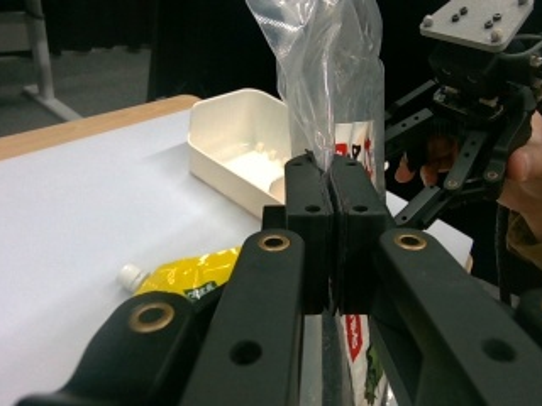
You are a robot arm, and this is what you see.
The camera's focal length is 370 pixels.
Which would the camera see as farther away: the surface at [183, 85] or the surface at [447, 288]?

The surface at [183, 85]

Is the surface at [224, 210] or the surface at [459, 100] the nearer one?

The surface at [459, 100]

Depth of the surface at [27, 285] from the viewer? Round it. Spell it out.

Thirty-three centimetres

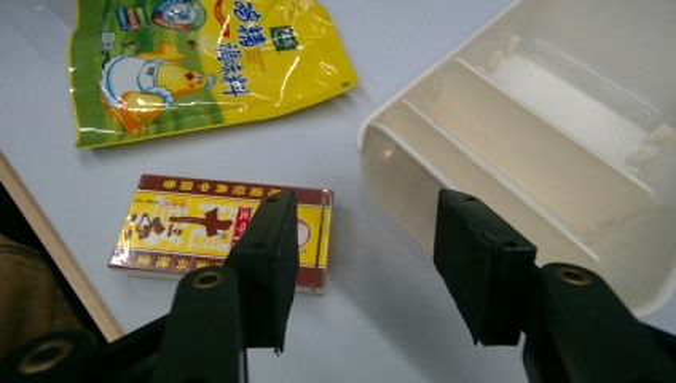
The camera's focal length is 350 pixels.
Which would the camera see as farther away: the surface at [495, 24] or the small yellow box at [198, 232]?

The surface at [495, 24]

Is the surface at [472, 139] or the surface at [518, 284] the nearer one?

The surface at [518, 284]

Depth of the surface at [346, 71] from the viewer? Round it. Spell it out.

Twenty-seven centimetres

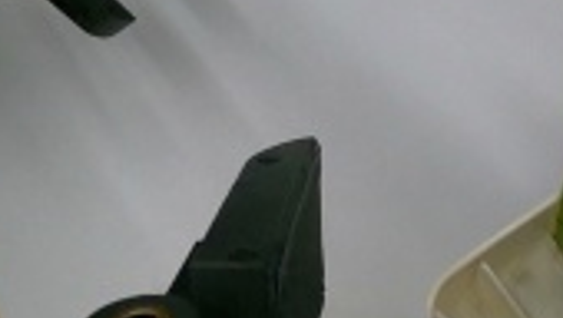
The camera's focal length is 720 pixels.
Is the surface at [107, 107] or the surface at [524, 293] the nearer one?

The surface at [524, 293]

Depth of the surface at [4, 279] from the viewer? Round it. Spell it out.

Thirty-nine centimetres

